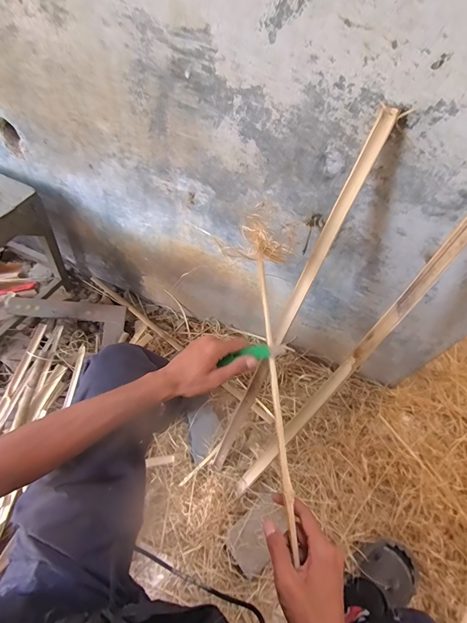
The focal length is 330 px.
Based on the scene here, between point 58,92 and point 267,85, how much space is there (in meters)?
0.449

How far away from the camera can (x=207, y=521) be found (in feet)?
2.663

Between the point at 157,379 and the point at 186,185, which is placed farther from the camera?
the point at 186,185

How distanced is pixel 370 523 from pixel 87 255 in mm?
1144

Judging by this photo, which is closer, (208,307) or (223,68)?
(223,68)

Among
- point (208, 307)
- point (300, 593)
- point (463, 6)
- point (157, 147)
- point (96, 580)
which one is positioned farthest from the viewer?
point (208, 307)

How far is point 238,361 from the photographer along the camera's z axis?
49.4 cm

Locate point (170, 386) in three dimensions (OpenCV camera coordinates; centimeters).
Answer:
(-9.4, 11.0, 48.2)

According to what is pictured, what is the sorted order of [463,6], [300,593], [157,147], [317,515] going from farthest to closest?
[317,515], [157,147], [463,6], [300,593]

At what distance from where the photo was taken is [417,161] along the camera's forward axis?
0.554 m

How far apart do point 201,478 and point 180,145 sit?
2.696 ft

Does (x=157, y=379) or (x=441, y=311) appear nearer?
(x=157, y=379)

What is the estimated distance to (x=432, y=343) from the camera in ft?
2.805

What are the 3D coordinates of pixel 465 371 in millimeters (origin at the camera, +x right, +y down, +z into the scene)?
(769, 199, 1137)

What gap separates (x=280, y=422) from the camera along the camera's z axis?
0.467 m

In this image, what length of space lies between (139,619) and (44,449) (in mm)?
221

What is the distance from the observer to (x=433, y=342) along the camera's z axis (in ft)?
2.789

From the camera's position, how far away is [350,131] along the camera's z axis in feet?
1.815

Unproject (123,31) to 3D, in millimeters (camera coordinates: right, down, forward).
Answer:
(-187, -474, 554)

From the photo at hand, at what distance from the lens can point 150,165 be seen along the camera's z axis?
0.743m

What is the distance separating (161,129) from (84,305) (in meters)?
0.707

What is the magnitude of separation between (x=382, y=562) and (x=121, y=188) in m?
1.097

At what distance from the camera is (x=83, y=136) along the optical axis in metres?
0.751
